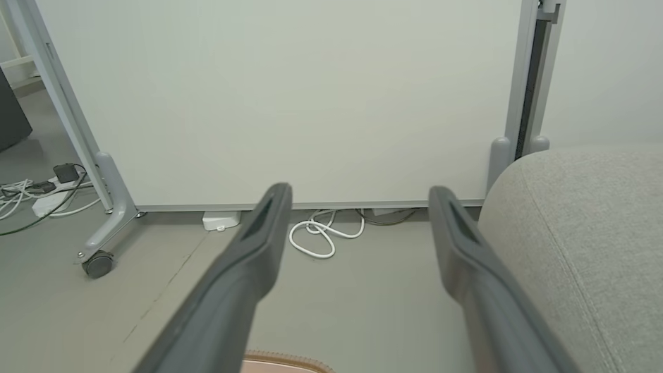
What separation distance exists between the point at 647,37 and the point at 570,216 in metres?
0.50

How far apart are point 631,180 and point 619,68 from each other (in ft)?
1.34

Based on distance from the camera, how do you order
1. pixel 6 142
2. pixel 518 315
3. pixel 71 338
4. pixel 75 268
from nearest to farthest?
pixel 518 315 < pixel 71 338 < pixel 75 268 < pixel 6 142

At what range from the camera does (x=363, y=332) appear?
62.8cm

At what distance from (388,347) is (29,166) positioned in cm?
174.4

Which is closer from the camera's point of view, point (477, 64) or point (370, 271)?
point (477, 64)

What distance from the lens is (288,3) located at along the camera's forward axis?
2.068 feet

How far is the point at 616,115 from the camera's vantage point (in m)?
0.63

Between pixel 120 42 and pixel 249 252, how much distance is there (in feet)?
2.70

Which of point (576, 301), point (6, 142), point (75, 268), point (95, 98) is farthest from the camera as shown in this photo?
point (6, 142)

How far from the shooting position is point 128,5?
681 mm

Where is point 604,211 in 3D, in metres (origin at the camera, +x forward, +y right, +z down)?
(0.299, 0.258, 0.025)

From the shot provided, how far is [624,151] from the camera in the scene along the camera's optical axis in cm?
38.3

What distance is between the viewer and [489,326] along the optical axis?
6.3 centimetres

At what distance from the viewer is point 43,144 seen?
1.77 m

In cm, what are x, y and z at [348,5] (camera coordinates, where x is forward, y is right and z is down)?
(61.5, 3.1, -33.1)

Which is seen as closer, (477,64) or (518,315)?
(518,315)

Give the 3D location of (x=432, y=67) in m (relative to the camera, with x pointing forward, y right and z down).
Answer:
(0.648, 0.196, -0.232)

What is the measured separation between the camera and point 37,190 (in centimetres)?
124.2

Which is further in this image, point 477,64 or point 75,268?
point 75,268

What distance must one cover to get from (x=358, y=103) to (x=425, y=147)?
177mm

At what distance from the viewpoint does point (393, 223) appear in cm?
88.0

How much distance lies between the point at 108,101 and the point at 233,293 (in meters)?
0.90
